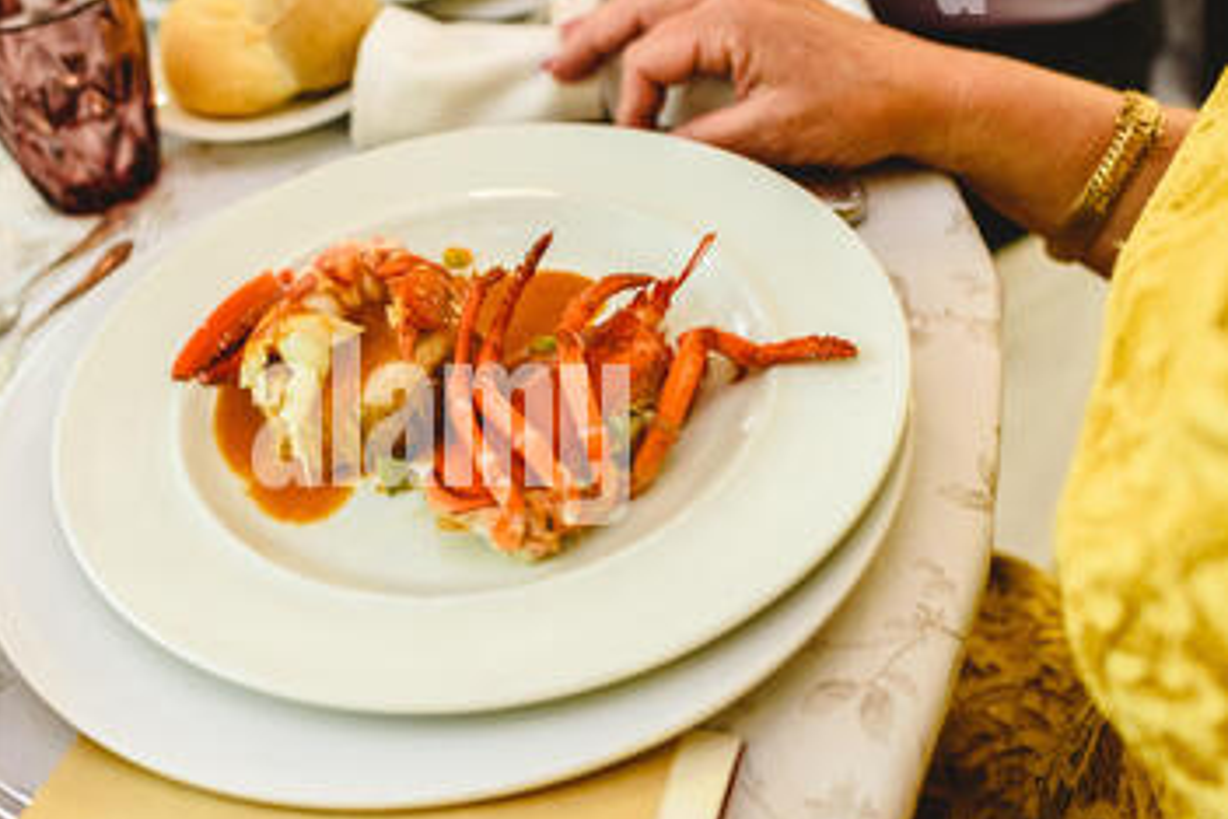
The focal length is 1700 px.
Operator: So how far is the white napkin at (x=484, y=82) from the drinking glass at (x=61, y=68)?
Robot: approx. 6.4 inches
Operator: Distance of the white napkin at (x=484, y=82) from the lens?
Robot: approx. 26.3 inches
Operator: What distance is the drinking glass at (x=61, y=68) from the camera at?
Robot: approx. 25.4 inches
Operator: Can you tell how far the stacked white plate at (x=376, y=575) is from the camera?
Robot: approx. 19.9 inches
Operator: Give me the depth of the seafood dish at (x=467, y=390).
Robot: approx. 20.4 inches
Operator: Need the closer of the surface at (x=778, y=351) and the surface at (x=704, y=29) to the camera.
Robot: the surface at (x=778, y=351)
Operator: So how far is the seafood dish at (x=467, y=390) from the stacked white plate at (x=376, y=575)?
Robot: approx. 2.5 inches
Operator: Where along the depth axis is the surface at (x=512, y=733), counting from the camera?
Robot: approx. 17.6 inches
